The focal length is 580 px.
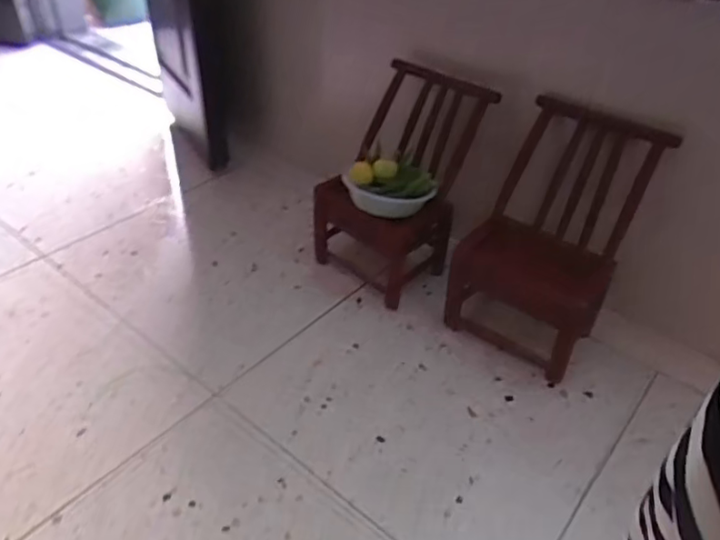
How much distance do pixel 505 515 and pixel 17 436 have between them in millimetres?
1202

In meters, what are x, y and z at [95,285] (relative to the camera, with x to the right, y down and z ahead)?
(-0.895, 0.051, 1.974)

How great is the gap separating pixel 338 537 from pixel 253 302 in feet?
2.84

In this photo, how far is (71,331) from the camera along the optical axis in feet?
5.61

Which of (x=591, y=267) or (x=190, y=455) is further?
(x=591, y=267)

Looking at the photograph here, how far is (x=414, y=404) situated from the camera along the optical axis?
1.57 m

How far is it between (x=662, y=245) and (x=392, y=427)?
0.94 metres

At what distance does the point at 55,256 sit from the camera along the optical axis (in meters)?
2.04

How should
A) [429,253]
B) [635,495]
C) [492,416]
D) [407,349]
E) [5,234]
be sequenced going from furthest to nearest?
[5,234], [429,253], [407,349], [492,416], [635,495]

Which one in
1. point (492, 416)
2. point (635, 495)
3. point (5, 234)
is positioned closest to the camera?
point (635, 495)

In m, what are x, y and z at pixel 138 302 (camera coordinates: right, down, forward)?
(-0.694, 0.101, 1.831)

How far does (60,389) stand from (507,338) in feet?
4.11

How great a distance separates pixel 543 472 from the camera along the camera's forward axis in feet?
4.71

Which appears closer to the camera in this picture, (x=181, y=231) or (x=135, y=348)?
(x=135, y=348)

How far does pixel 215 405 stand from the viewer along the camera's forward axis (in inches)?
59.16

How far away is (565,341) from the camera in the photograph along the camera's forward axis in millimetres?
1686

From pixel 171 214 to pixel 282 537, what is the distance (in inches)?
56.38

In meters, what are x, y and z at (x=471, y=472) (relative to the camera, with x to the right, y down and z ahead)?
(0.275, 0.500, 1.444)

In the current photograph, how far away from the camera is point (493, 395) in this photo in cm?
160.7

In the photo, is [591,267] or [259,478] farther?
[591,267]

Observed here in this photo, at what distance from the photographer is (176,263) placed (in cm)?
202.3

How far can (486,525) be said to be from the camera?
134.2 cm

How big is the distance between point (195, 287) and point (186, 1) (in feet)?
4.21
